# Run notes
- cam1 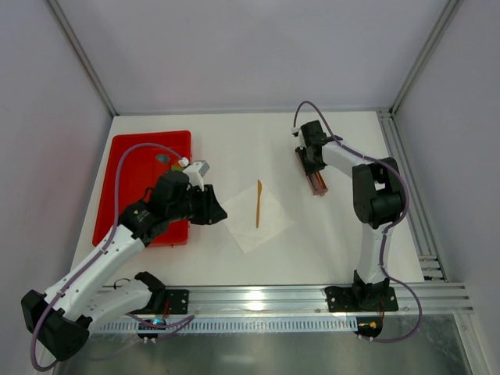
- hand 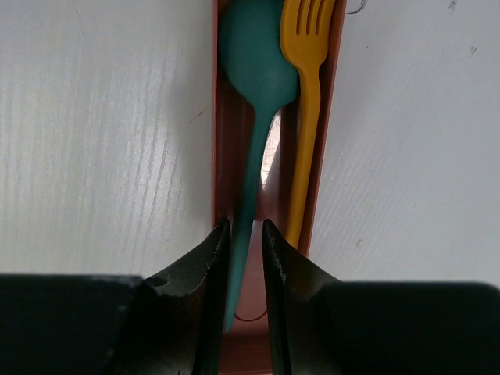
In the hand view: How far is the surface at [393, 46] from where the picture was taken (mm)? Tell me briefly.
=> It's roughly 133 millimeters from the lens.
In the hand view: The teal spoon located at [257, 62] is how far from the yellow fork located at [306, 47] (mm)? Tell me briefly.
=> About 19 millimeters, straight-line.
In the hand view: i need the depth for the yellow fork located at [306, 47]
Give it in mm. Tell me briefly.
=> Maybe 114 millimeters.
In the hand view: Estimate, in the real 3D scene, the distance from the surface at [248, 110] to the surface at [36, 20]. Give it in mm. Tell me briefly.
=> I get 87 millimeters.
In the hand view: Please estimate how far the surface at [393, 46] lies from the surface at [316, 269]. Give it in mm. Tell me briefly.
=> ~106 millimeters
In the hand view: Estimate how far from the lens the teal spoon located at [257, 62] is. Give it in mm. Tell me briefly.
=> That's 114 millimeters.
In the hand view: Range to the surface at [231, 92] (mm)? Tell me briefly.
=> Around 131 millimeters.
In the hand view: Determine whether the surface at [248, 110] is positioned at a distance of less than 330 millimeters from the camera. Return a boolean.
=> True
